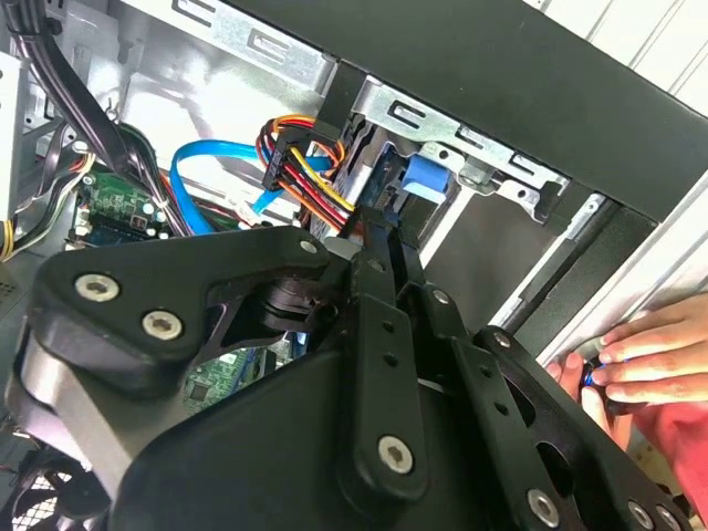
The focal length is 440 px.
Query: How far away from the viewer does the spot at x=460, y=474 sit?
[a] 0.121m
[b] 0.075m
Result: [b] 0.075m
Query: Tell me the distance from the viewpoint to the spot at x=86, y=492.
[a] 1.335m
[b] 0.533m
[c] 0.844m
[d] 0.337m
Result: [d] 0.337m
Query: Quick one: depth of the spot at x=697, y=318?
[a] 2.638m
[b] 0.724m
[c] 0.379m
[d] 1.382m
Result: [c] 0.379m
Query: Which is the more distant of the spot at x=129, y=211 and the spot at x=459, y=328?
[a] the spot at x=459, y=328
[b] the spot at x=129, y=211
Result: [b] the spot at x=129, y=211
Query: What is the depth value of the spot at x=303, y=292?
[a] 0.053m
[b] 0.109m
[c] 0.457m
[d] 0.224m
Result: [b] 0.109m
Query: Range to the spot at x=542, y=69?
[a] 0.476m
[b] 0.132m
[c] 0.250m
[d] 0.905m
Result: [b] 0.132m
